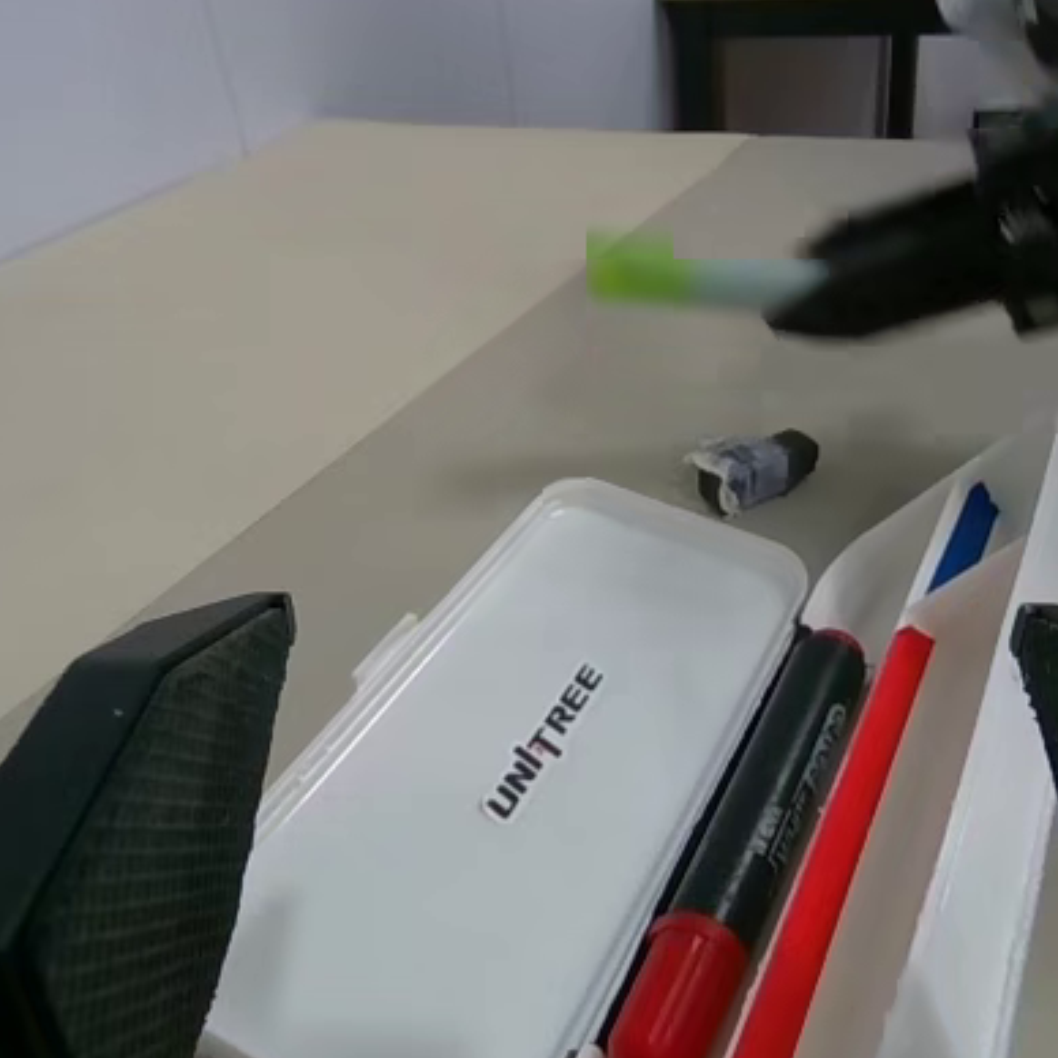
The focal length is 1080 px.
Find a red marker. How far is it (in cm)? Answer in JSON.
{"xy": [704, 933], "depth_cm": 20.3}
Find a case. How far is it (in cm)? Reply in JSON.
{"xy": [467, 849], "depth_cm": 24.2}
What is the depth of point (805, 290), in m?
0.315
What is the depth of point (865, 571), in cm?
30.3
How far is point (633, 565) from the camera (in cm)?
32.9
